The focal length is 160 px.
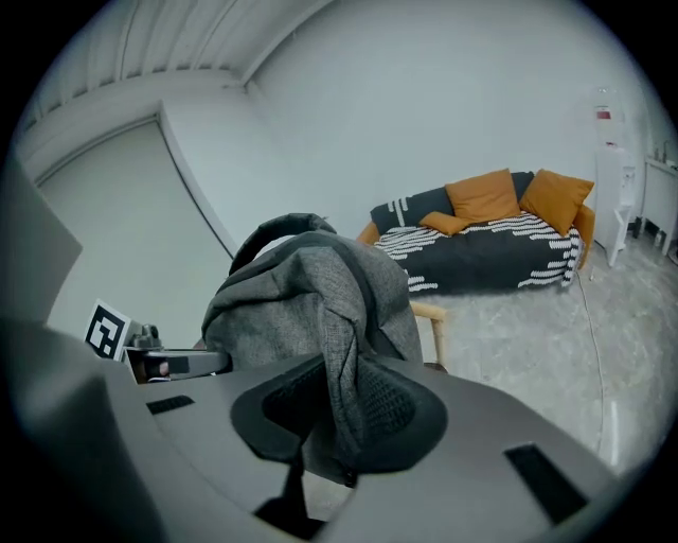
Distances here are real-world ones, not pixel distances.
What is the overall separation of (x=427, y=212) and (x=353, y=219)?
0.915 metres

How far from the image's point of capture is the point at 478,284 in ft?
3.290

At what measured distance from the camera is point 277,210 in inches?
65.31

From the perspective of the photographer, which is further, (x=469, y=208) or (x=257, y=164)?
(x=257, y=164)

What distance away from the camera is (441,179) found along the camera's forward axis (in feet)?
4.234

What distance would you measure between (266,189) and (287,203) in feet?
0.974

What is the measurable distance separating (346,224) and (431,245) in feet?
3.987

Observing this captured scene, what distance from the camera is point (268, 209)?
5.170 feet

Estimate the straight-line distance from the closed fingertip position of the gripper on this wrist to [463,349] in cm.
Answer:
120.4

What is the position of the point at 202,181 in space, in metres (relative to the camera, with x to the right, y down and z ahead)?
(-1.219, -0.801, 1.047)

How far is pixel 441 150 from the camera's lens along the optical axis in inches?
44.39

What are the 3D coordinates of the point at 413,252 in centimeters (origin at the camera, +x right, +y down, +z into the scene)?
(58.1, -15.4, 120.6)

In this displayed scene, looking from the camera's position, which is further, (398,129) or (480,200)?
(398,129)

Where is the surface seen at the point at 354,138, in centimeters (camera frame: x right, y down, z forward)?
(14.5, -140.9, 139.8)

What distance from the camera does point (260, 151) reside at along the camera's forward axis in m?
1.489

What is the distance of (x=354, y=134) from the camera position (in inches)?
53.92

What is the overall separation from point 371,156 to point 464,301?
1648 millimetres

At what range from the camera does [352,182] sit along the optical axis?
5.658 ft

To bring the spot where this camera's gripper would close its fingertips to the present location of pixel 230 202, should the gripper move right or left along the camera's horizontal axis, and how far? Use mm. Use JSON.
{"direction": "left", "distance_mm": 1021}

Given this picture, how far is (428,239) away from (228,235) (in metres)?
1.762

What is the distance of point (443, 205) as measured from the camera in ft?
4.251

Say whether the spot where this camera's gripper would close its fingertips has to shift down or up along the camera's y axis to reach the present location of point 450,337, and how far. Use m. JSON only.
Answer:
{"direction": "down", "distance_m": 0.414}

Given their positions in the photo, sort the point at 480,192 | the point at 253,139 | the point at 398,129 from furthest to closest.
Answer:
1. the point at 253,139
2. the point at 398,129
3. the point at 480,192

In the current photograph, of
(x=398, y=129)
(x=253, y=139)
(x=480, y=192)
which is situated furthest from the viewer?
(x=253, y=139)

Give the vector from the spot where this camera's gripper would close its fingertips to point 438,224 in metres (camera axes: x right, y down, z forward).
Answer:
(0.831, -0.459, 1.100)

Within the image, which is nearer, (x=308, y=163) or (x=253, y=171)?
(x=253, y=171)

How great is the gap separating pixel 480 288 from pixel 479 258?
1.113ft
